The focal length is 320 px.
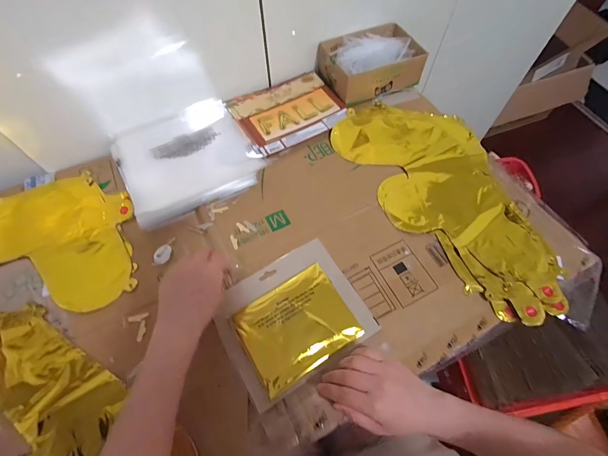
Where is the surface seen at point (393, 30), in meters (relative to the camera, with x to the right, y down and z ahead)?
(0.192, -0.424, 0.679)

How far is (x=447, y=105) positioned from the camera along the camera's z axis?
4.557 ft

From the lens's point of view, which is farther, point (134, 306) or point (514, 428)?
point (134, 306)

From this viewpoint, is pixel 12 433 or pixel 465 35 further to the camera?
pixel 465 35

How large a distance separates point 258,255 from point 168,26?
1.400 feet

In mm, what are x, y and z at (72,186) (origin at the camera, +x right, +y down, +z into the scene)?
(-413, -73, 566)

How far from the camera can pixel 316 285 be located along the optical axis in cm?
46.3

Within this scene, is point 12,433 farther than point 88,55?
No

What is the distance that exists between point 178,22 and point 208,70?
0.287 feet

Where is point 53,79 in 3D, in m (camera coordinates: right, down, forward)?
(-0.397, -0.236, 0.502)

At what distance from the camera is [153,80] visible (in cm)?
58.0

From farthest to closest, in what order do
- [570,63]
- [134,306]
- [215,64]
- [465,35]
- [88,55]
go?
[570,63]
[465,35]
[215,64]
[88,55]
[134,306]

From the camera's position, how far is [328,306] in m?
0.45

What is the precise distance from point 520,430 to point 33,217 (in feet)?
2.48

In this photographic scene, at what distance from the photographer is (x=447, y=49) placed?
48.40 inches

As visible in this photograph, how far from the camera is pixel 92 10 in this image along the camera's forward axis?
0.49 m

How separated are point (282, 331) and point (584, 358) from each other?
67.7cm

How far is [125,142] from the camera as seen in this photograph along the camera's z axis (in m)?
0.59

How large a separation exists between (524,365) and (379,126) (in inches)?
22.28

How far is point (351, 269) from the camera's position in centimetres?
48.4

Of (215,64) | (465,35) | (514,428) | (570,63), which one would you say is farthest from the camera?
(570,63)

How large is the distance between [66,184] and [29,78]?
6.87 inches

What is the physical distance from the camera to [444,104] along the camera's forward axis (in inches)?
54.85
